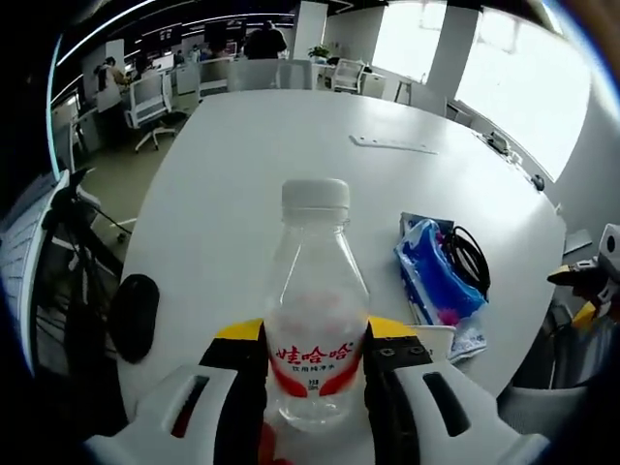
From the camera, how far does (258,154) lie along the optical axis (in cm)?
36.4

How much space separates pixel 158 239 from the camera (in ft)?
0.704

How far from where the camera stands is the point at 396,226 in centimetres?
28.8

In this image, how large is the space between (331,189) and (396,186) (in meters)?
0.319

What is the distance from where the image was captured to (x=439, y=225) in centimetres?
26.5

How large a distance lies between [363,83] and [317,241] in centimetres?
357.1

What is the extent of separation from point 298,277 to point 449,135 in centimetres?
103.2

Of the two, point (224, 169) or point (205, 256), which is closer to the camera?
point (205, 256)

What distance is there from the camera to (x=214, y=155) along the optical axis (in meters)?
0.350

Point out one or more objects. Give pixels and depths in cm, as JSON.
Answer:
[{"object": "flat pale strip", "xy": [392, 143], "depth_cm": 49.0}]

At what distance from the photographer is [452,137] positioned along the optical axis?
2.451 ft

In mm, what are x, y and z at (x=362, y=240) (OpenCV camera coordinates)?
(60, 12, 261)

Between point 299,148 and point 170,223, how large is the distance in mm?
283

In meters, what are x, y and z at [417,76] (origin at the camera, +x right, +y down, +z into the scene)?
(1.677, -2.592, 2.375)

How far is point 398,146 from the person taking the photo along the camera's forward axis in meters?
0.486

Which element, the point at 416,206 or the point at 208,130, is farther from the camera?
the point at 208,130

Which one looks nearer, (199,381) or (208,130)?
(199,381)

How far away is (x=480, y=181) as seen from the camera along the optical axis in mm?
479
